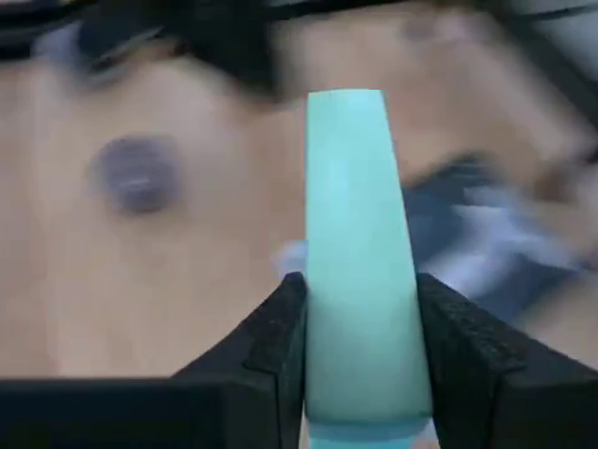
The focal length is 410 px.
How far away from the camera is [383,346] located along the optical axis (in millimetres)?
89

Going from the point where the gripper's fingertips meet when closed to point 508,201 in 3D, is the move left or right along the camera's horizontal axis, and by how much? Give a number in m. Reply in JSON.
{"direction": "right", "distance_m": 0.179}

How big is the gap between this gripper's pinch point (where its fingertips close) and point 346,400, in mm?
32

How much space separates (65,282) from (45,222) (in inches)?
2.45

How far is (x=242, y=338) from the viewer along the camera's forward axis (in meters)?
0.069

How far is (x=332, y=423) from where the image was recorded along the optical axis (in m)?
0.083

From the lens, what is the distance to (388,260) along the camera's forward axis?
3.89 inches

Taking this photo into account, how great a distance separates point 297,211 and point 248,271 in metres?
0.074

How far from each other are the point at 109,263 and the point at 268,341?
1.010 ft

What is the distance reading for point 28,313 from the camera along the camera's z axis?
31.3 cm

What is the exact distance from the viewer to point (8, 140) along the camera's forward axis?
1.304 ft

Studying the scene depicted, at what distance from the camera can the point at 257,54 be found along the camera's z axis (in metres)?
0.272

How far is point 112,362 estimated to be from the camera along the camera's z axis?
297 mm

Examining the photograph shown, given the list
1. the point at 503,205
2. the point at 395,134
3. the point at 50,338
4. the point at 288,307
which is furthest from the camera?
the point at 395,134

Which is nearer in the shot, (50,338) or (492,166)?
(50,338)

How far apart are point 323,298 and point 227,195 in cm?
29.6

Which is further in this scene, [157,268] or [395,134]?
[395,134]

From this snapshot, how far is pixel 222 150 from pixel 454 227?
23.4 centimetres

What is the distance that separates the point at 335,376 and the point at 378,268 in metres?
0.027

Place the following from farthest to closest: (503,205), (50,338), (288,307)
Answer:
(503,205) > (50,338) > (288,307)

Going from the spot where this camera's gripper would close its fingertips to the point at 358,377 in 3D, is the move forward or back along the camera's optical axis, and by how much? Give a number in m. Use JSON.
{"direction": "back", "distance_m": 0.022}

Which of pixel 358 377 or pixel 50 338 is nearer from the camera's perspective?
pixel 358 377

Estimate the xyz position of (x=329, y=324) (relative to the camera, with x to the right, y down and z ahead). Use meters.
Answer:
(0.007, 0.023, 0.092)

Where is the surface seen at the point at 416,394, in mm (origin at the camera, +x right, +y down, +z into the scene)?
(25, 36, 84)

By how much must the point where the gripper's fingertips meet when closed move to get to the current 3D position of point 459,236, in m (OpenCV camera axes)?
(0.121, -0.008, 0.233)

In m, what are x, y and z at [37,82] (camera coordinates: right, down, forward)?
(-0.273, -0.149, 0.439)

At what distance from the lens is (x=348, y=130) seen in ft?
0.400
